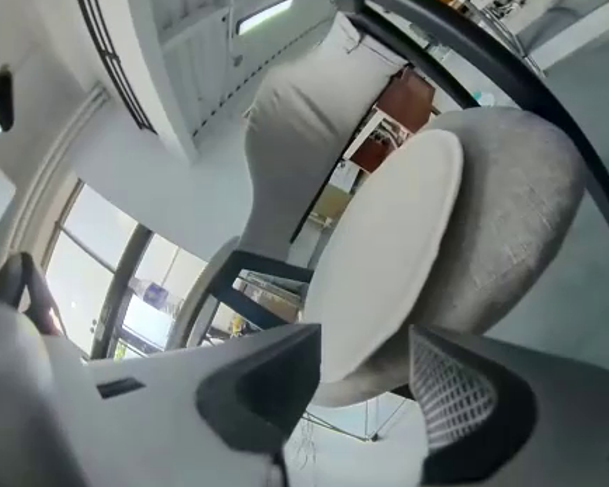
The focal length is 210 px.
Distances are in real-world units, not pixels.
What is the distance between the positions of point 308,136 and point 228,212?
117.53 inches

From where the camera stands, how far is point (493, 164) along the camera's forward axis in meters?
0.091

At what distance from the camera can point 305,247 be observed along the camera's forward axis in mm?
3258

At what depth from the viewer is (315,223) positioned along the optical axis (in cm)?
335.0

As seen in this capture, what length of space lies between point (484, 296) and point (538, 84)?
171mm

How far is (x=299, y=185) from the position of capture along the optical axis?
0.500 m

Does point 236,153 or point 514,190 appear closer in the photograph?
point 514,190

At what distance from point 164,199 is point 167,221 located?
13.02 inches

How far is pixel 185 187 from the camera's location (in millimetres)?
3130

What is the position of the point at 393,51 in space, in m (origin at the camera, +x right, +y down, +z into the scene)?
(0.099, -0.245, 0.189)

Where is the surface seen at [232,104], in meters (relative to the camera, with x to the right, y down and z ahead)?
(-1.421, -2.442, 3.425)

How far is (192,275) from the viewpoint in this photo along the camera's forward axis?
3274 mm

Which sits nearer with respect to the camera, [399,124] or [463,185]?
[463,185]

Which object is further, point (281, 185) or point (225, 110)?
point (225, 110)

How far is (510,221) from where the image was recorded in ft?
0.240

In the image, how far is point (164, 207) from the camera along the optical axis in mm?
3046

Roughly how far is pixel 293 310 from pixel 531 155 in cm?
259.8

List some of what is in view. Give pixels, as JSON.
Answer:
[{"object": "cushion", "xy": [380, 250]}]
